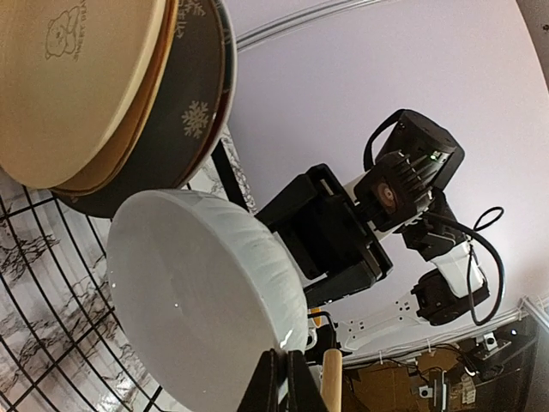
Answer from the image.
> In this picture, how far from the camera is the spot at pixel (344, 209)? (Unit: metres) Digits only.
0.208
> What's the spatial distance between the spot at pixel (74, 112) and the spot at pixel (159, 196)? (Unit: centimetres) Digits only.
7.7
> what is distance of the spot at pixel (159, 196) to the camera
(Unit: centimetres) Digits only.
10.4
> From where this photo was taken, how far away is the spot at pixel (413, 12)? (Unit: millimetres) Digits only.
594
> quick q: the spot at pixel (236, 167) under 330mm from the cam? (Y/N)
N.
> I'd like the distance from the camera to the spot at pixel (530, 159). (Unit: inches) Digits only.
23.7
